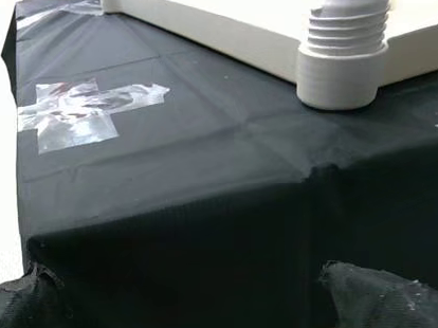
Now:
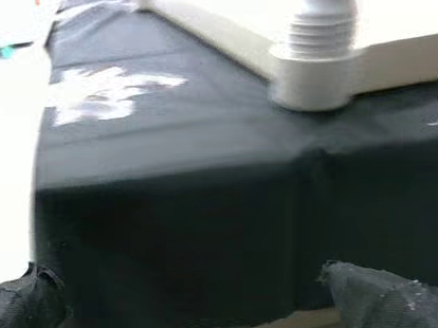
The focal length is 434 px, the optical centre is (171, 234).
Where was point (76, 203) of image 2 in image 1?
[72, 248]
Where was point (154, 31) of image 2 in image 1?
[124, 34]
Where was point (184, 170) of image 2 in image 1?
[190, 201]
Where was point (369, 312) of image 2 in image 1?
on the gripper
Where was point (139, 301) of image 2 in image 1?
out of view
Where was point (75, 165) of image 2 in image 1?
[65, 203]
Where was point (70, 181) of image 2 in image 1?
[63, 223]
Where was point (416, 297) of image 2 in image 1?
on the gripper
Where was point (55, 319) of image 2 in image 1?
on the gripper
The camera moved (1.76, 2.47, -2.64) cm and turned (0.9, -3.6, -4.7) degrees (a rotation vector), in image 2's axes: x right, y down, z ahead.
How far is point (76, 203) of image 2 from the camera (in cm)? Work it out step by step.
Match in image 1: (72, 248)
Lens distortion: small
Corrected for the turn = (72, 248) rotated by (-0.9, 3.6, 4.7) degrees = (99, 248)
Shift in y = 248 - 203 = 45 px
Pixels from centre = 248 - 234 = 14 px
Depth = (focal length * move down - pixels from centre * move ahead) / shift = (434 * 2.47 - 14 * (-2.64)) / 45 = (1071.98 - (-36.96)) / 45 = 1108.94 / 45 = 24.6 cm
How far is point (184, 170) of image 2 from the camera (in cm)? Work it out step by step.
Match in image 1: (190, 201)
Lens distortion: small
Corrected for the turn = (190, 201) rotated by (-0.9, 3.6, 4.7) degrees = (220, 210)
Shift in y = 210 - 170 = 40 px
Pixels from centre = 210 - 234 = -24 px
Depth = (focal length * move down - pixels from centre * move ahead) / shift = (434 * 2.47 - (-24) * (-2.64)) / 40 = (1071.98 - 63.36) / 40 = 1008.62 / 40 = 25.2 cm
